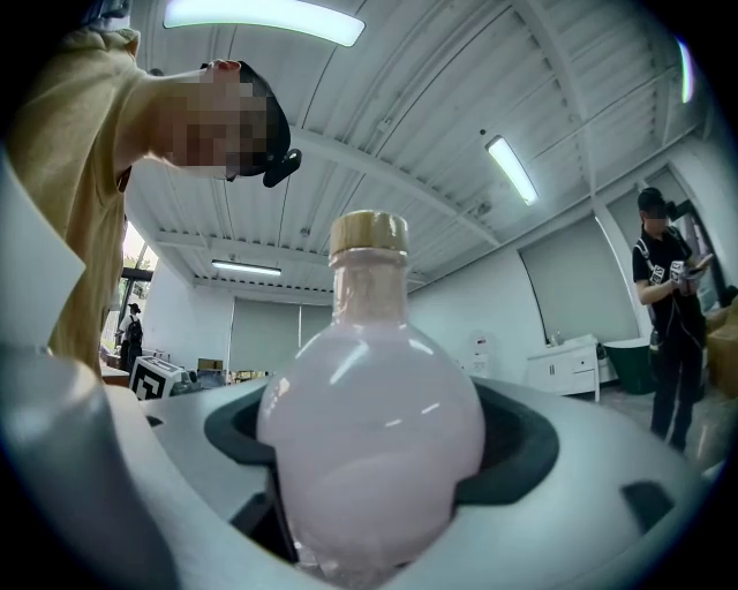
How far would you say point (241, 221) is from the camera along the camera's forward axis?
185.8 cm

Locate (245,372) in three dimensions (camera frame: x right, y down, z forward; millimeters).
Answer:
(-2860, 1862, 3232)

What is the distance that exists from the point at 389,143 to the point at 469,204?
130.4cm

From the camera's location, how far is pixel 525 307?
7.472 feet

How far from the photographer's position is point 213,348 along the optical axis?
3002mm

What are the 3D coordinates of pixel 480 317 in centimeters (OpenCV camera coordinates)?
(209.4, 49.5, 294.7)

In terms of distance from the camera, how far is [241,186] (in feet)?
4.550

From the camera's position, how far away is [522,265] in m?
2.362

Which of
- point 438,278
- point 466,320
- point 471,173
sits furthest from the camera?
point 438,278

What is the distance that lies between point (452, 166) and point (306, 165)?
4.789 ft

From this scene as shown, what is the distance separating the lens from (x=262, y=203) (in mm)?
1669

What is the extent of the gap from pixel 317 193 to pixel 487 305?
3267mm

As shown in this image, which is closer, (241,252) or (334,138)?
(334,138)

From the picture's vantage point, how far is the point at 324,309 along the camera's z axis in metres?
4.706

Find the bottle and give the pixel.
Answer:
[367, 428]

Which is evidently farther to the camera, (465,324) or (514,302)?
(465,324)

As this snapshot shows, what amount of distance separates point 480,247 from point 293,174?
126.07 inches

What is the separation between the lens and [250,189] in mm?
1458
